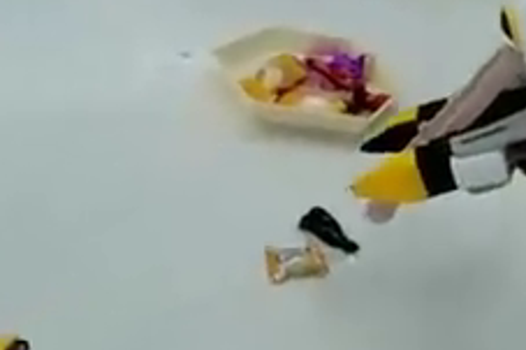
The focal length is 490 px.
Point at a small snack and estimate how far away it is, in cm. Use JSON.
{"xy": [302, 260], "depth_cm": 33.4}
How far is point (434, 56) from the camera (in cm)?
71.0
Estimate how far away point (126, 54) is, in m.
0.582
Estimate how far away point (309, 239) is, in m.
0.361
